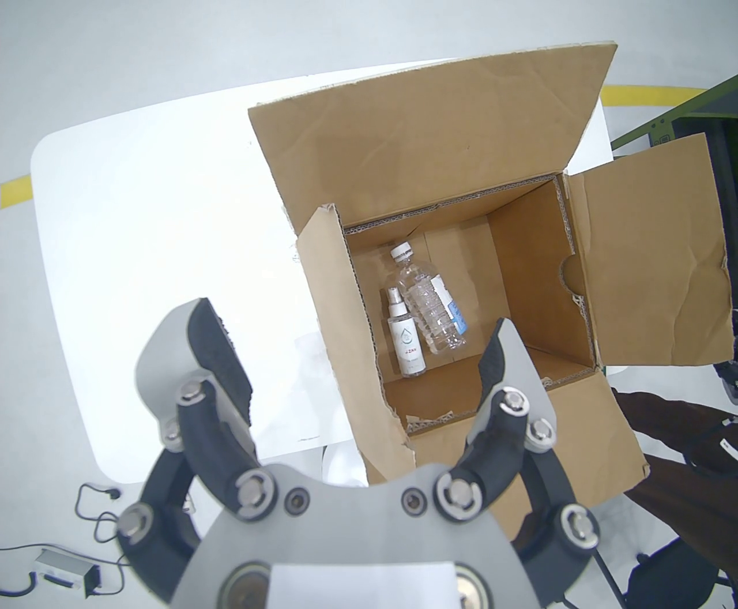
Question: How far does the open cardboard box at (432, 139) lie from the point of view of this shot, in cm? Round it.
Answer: about 23 cm

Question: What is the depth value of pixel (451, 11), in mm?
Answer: about 1025 mm

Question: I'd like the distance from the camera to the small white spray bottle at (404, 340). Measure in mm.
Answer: about 416 mm

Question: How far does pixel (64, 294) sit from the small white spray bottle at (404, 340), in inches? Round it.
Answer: about 21 in

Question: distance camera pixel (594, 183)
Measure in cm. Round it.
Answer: about 28 cm

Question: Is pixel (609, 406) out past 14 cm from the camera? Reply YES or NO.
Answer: YES

